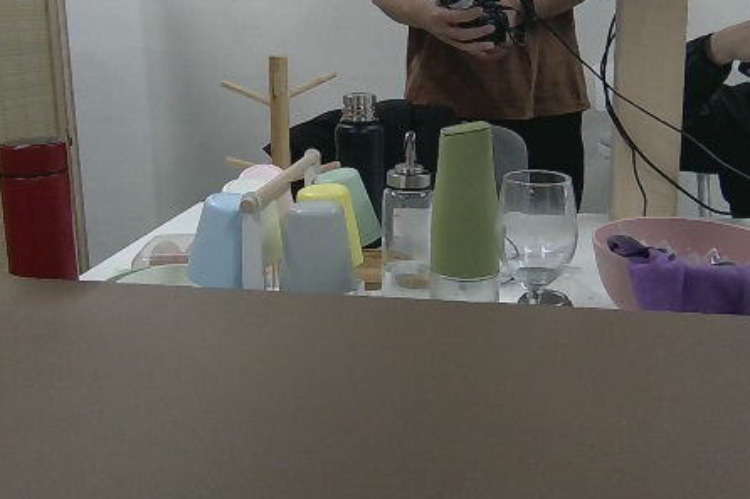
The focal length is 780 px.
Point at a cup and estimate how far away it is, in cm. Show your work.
Position in the image: (318, 264)
Endpoints: (283, 246), (348, 246)
Size in pixels = 348 - 283 = 65 px
Real size ≈ 6.3 cm
Depth = focal length * real size / size in pixels = 780 * 6.3 / 65 = 75.6 cm
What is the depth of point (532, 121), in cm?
165.4
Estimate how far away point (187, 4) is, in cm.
261.4
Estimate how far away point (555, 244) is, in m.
0.70
